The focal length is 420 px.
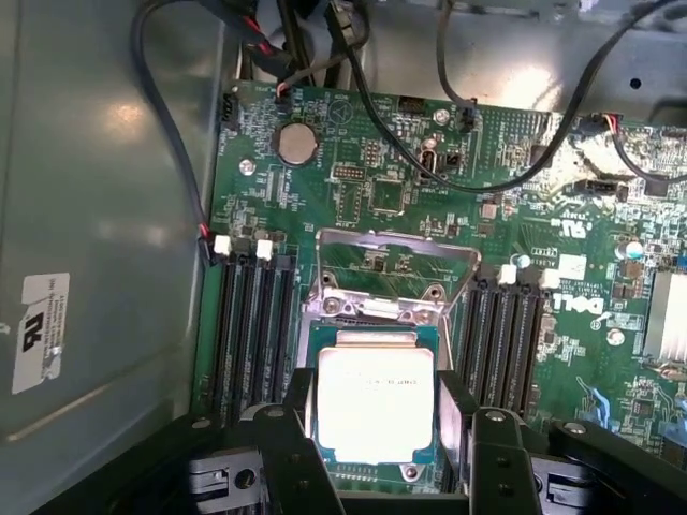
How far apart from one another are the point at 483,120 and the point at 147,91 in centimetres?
15.4

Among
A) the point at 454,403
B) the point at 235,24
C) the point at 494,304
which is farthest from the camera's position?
the point at 494,304

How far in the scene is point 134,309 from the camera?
160mm

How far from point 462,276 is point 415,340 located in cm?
7.5

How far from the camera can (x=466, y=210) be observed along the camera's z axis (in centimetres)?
21.3

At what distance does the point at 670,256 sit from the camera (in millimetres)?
210

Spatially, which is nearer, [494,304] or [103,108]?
[103,108]

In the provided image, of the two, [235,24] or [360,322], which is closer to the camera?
[235,24]

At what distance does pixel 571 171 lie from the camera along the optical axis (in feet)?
0.688

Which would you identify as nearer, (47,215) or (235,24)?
(47,215)

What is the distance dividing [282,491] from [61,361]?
0.285 feet

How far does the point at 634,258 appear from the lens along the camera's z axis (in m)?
0.205

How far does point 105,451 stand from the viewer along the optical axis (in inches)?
5.96

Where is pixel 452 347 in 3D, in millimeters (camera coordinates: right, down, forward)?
(56, 43, 214)

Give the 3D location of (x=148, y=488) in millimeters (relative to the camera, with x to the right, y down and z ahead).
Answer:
(-38, 44, 81)

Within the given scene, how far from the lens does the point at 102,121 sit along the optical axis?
0.126 metres

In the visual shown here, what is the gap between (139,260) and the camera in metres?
0.159

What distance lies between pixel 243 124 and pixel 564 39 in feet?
0.573

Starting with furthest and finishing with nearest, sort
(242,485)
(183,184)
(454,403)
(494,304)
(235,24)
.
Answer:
(494,304), (183,184), (235,24), (454,403), (242,485)

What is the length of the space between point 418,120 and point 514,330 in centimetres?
11.6

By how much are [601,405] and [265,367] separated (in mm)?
166

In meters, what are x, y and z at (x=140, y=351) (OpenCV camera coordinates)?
(-0.081, 0.036, 0.168)

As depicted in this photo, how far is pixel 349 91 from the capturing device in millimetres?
213
